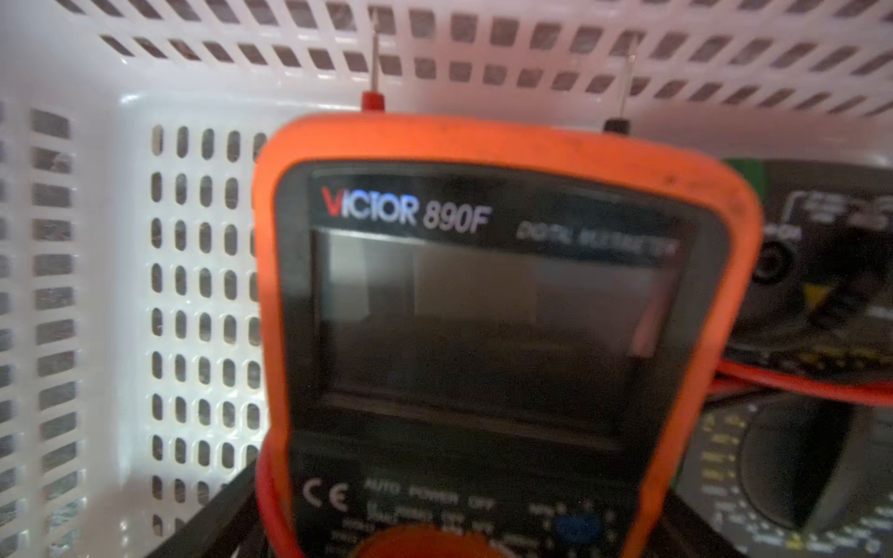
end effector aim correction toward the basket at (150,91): left by 10.3 centimeters / up by 9.2 centimeters
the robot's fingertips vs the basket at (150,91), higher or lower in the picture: lower
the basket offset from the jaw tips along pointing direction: 6.1 centimeters
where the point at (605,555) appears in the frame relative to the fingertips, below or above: below
